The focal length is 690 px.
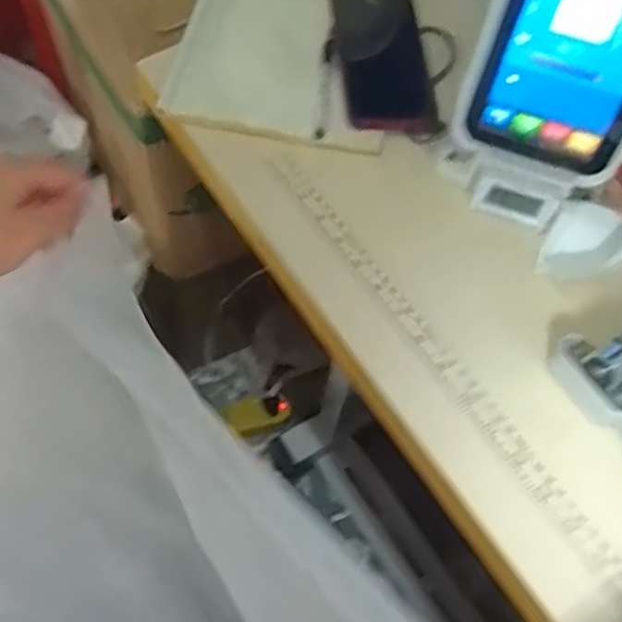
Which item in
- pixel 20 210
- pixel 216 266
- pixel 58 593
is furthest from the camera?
pixel 216 266

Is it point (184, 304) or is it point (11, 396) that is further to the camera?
point (184, 304)

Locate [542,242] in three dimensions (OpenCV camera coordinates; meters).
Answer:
(0.181, -0.054, 0.549)

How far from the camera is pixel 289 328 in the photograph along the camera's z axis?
1.20 m

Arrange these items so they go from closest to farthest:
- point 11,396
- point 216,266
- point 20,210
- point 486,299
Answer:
point 20,210 < point 486,299 < point 11,396 < point 216,266

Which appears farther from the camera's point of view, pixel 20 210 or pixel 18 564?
pixel 18 564

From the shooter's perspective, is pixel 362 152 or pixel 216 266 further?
pixel 216 266

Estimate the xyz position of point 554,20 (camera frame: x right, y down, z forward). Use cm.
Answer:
(16.7, -20.0, 48.2)

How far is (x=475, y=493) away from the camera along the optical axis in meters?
0.47

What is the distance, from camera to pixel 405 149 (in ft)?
1.93

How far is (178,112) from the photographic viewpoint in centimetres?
59.2

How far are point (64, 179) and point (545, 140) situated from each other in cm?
35.5

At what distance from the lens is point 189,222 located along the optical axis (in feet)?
3.05

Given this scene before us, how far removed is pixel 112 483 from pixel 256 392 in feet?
2.37

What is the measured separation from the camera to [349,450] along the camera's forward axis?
1193mm

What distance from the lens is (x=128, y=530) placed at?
496 mm

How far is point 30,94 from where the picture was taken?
3.010ft

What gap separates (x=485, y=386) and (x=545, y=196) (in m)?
0.16

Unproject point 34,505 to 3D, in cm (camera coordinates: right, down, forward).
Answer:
(-20.6, 14.5, 51.2)

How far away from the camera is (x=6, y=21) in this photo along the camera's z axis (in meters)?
1.29

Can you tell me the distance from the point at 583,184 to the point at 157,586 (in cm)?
43.5

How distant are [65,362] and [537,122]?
18.38 inches

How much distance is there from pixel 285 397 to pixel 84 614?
2.434 ft
